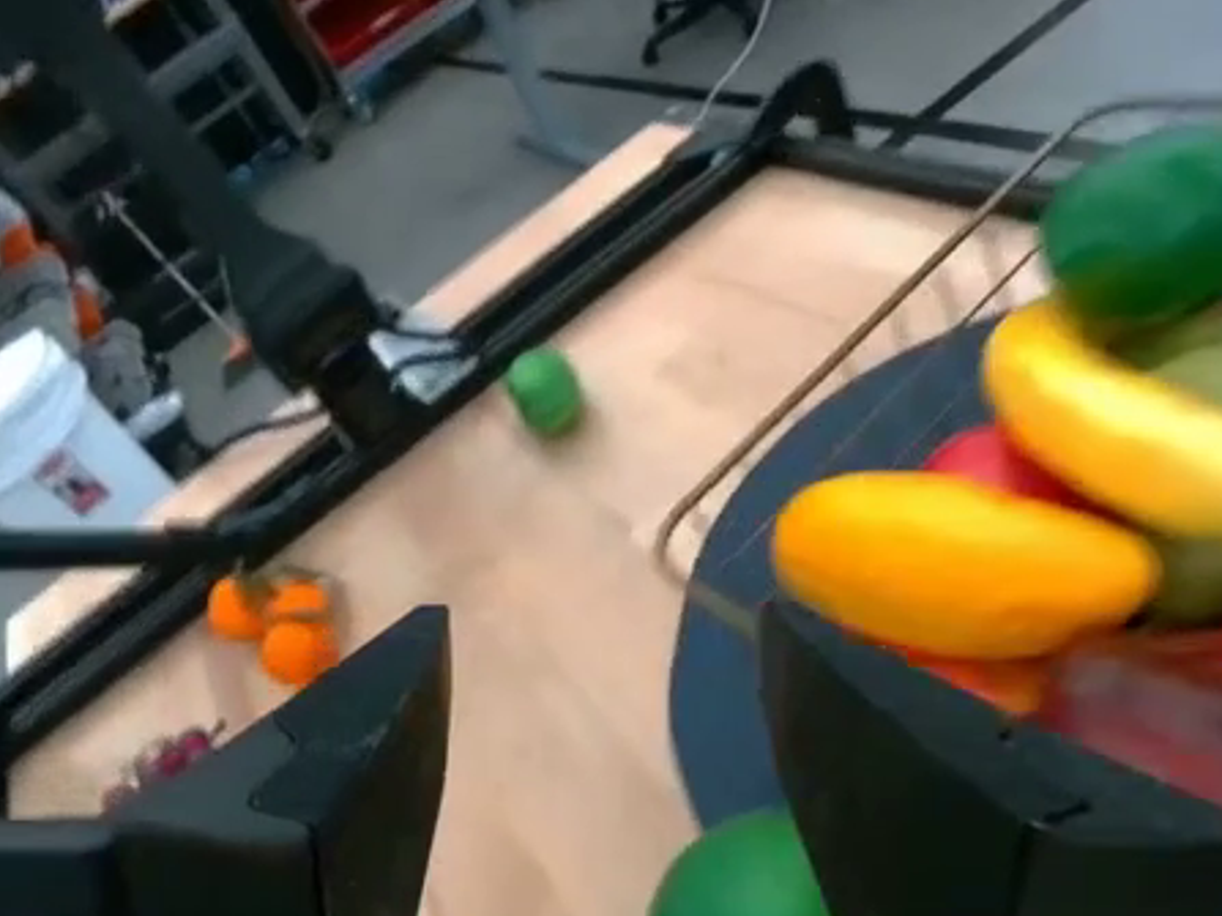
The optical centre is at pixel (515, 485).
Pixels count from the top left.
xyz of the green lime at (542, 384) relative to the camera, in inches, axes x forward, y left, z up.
(22.0, -0.6, 2.5)

